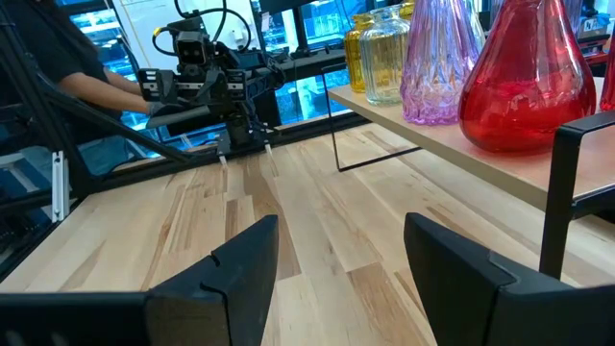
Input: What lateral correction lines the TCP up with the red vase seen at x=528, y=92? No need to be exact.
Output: Maybe 0.11 meters right.
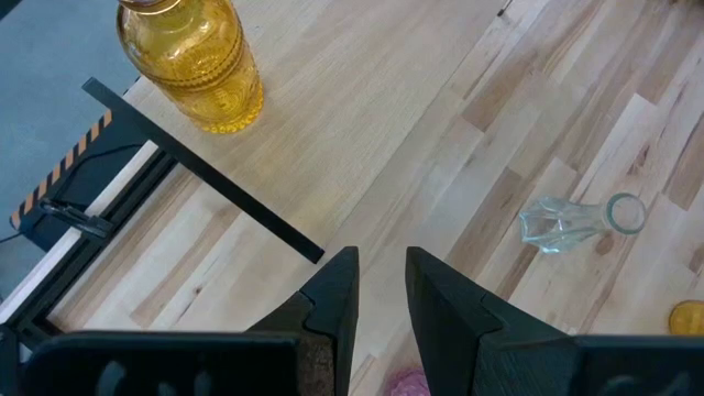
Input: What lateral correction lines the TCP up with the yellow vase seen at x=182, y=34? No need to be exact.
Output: Maybe 0.10 meters left.
